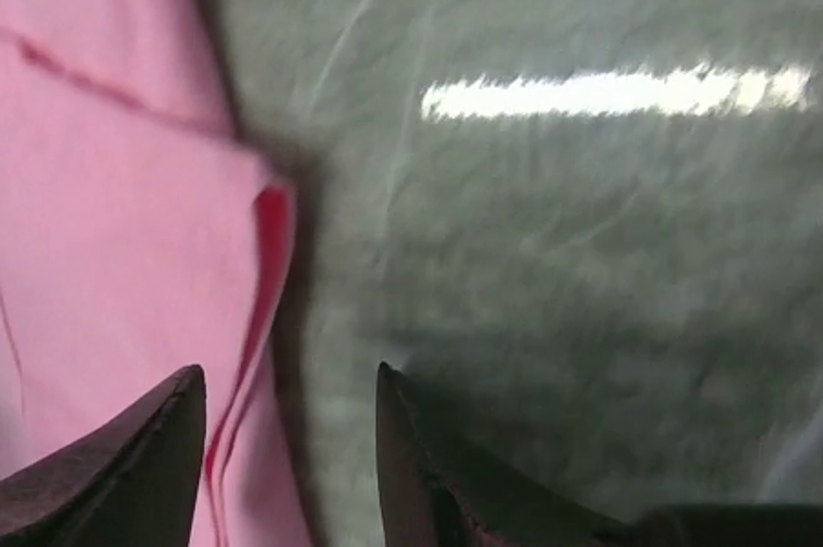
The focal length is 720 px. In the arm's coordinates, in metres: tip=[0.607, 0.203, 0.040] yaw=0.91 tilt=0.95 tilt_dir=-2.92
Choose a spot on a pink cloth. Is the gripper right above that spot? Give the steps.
Pink cloth: at (106, 243)
Spot straight below the gripper: (346, 361)
Offset right in the image: about -0.085 m
Offset up in the image: about 0.013 m
Image right, in the arm's axes = (cos(yaw), sin(yaw)) = (cos(0.91), sin(0.91)) = (0.614, 0.790)
Image up, in the arm's axes = (-sin(yaw), cos(yaw)) = (-0.790, 0.614)
Move = offset right * image right + offset up * image up = -0.085 * (0.614, 0.790) + 0.013 * (-0.790, 0.614) = (-0.062, -0.059) m
Goal = tip + move = (0.607, 0.203) + (-0.062, -0.059) = (0.545, 0.144) m
Distance to move = sqrt((-0.062)^2 + (-0.059)^2) = 0.086 m
Lined up (within 0.02 m)? 0.086 >= 0.02, so no
